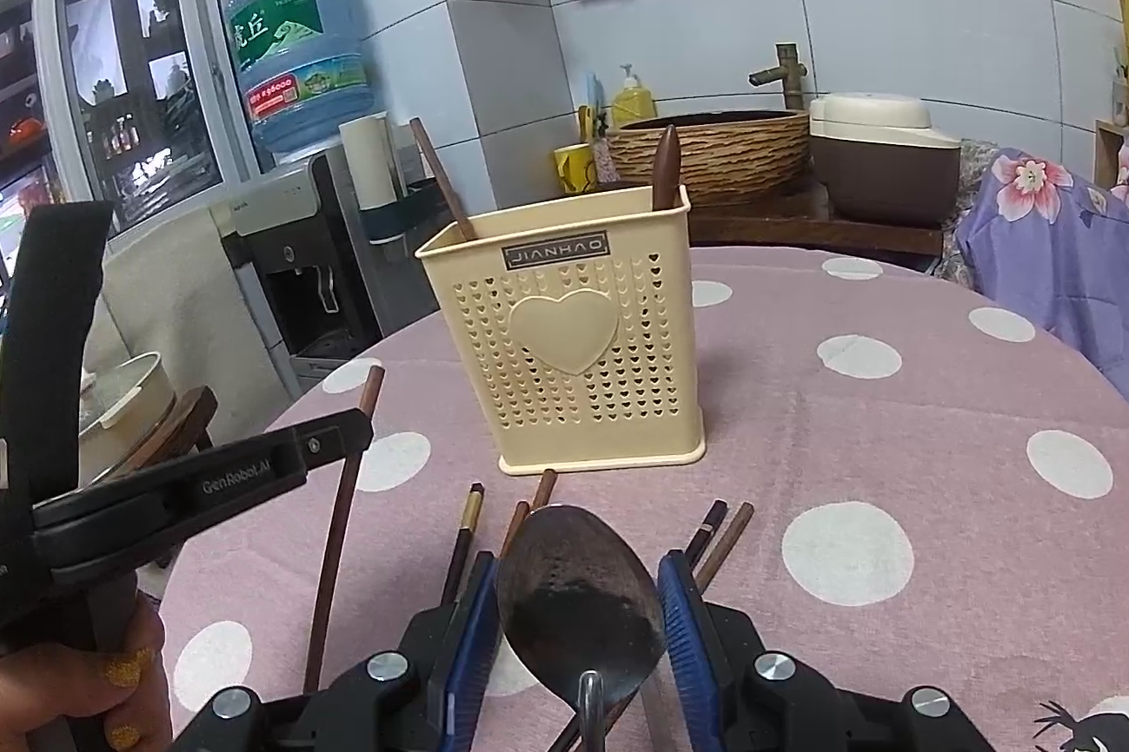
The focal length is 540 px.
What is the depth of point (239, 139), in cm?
89.2
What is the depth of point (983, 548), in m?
0.215
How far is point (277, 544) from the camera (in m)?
0.329
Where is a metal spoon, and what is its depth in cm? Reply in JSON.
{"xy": [576, 596], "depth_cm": 10.5}
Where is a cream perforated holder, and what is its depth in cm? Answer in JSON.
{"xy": [567, 302], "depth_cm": 26.4}
